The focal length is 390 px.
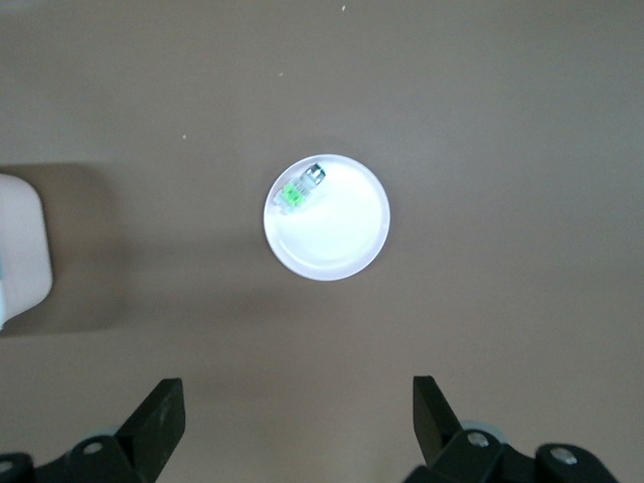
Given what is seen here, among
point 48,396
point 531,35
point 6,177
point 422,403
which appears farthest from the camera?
point 48,396

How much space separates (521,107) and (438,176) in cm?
16.0

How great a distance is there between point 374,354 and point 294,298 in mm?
157

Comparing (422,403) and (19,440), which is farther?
(19,440)

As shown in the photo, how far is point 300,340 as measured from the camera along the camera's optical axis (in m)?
0.613

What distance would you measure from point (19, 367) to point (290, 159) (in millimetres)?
536

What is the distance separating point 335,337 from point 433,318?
0.157 meters

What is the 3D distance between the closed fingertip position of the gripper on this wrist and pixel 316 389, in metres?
0.493

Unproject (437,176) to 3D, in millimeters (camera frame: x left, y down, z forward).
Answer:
(-170, -100, 586)

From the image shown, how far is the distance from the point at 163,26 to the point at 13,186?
30.2 cm

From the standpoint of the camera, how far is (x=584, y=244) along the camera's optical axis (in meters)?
0.605

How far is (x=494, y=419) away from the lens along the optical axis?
0.639m

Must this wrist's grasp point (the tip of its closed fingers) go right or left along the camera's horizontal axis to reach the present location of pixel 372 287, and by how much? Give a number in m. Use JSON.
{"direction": "right", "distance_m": 0.086}

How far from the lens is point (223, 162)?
57.6cm

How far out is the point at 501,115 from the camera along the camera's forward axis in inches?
22.71

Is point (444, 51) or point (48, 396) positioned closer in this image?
point (444, 51)

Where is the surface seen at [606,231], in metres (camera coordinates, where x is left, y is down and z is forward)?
(-0.441, -0.017, 0.603)

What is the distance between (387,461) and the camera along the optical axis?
644mm

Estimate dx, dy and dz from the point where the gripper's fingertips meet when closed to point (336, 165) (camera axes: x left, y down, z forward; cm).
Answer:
(-2.9, -17.4, 41.0)

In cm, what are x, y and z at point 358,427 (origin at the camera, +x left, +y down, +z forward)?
(-5.6, 30.1, 63.4)

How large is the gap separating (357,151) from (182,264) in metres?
0.315

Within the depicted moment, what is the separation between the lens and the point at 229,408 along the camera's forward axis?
62.4cm

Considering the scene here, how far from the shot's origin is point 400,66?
1.854ft

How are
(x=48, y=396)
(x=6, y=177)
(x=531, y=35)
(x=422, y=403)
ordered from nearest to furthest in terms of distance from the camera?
(x=422, y=403)
(x=6, y=177)
(x=531, y=35)
(x=48, y=396)

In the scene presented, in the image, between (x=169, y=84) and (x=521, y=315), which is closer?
(x=169, y=84)

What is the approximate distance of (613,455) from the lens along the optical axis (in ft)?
2.142

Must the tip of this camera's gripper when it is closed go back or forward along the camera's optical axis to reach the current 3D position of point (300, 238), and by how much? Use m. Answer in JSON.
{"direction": "forward", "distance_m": 0.426}
